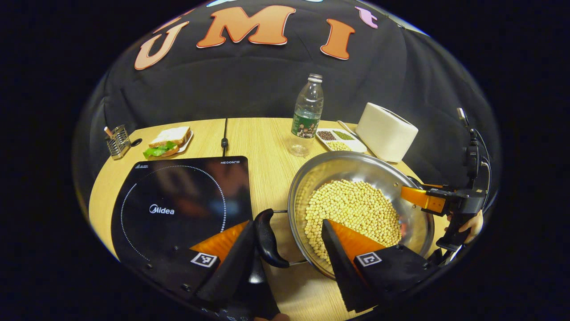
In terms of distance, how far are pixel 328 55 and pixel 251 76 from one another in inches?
13.19

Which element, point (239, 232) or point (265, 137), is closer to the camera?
point (239, 232)

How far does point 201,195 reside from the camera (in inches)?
7.02

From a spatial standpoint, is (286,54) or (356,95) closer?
(286,54)

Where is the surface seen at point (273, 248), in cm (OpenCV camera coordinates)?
(-1.1, 9.5, 11.1)

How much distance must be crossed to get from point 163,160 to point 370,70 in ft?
2.727

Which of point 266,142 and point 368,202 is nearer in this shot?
point 368,202

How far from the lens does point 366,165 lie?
25.9cm

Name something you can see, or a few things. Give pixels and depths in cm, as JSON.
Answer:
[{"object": "induction cooktop", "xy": [178, 201], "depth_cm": 15.9}]

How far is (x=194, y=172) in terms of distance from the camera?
212 mm

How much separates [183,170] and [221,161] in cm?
7.9

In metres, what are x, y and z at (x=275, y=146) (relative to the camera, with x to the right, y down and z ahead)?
(-0.026, -0.048, 0.398)

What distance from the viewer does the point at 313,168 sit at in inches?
8.40

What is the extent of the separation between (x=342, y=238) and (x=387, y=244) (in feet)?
0.541

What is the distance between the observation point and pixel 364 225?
194 mm

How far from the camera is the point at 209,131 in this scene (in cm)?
43.0

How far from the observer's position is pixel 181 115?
49.8cm

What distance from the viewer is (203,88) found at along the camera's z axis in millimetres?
445
